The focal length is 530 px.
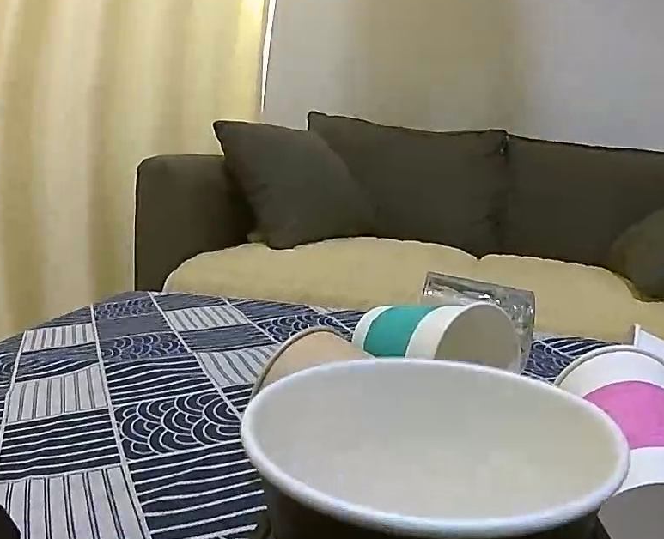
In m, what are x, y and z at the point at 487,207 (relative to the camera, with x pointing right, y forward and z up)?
(0.387, 1.306, 0.168)

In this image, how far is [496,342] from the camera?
0.295m

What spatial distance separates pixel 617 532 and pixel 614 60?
1514mm

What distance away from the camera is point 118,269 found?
48.00 inches

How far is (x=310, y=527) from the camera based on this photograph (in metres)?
0.072

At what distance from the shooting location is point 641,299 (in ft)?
2.688

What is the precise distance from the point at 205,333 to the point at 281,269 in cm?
46.9

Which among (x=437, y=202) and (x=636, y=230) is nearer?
(x=636, y=230)

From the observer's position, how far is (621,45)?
127.5 cm

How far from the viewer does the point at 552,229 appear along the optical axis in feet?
4.062

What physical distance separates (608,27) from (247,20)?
1.121 m

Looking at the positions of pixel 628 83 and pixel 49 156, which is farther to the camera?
pixel 628 83

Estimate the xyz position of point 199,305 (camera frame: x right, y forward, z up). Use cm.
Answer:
(-14.4, 56.4, -3.4)

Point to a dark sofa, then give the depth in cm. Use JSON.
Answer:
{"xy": [483, 202], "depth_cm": 130.5}

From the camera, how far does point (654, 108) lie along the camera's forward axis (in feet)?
4.160

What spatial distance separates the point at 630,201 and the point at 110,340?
1.175 m

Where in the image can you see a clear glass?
(483, 296)

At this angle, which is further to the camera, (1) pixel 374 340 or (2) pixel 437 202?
(2) pixel 437 202

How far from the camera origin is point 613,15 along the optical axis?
1267 millimetres
